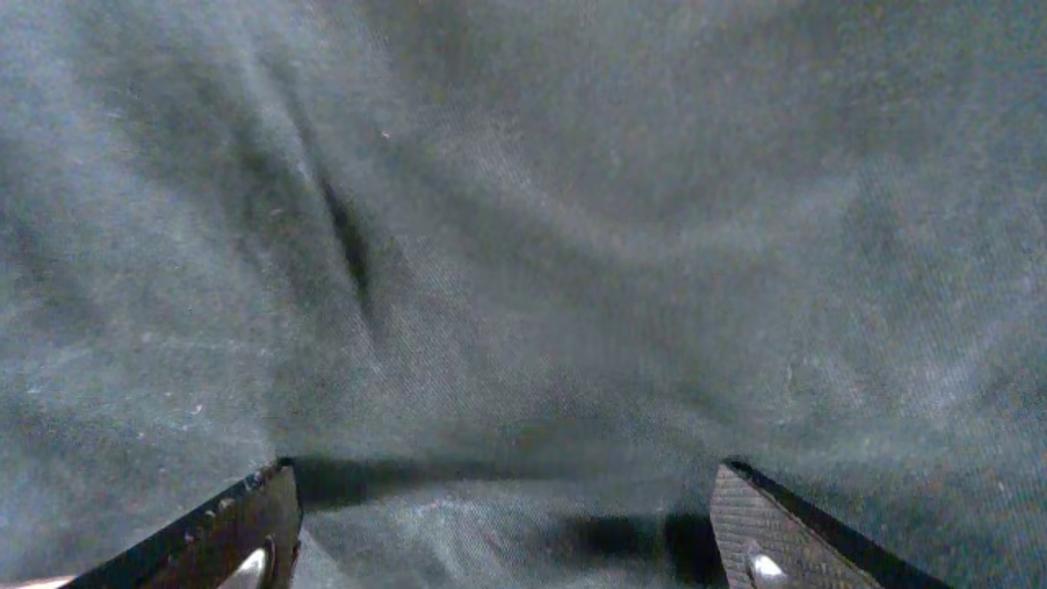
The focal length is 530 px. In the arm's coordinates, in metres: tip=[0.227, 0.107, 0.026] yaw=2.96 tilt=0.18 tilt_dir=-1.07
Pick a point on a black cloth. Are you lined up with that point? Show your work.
Black cloth: pixel (514, 254)
Going straight down, the gripper lands at: (522, 461)
Offset right in the image ≈ -0.002 m
Offset up in the image ≈ 0.040 m
Image right, in the arm's axes = (cos(yaw), sin(yaw)) = (cos(2.96), sin(2.96)) = (-0.984, 0.181)
Image up, in the arm's axes = (-sin(yaw), cos(yaw)) = (-0.181, -0.984)
Move = offset right × image right + offset up × image up = -0.002 × (-0.984, 0.181) + 0.040 × (-0.181, -0.984) = (-0.005, -0.040) m
Target = tip + move = (0.227, 0.107) + (-0.005, -0.040) = (0.222, 0.067) m
Distance to move = √((-0.005)² + (-0.040)²) = 0.040 m
Lined up (within 0.02 m)? 0.040 ≥ 0.02, so no
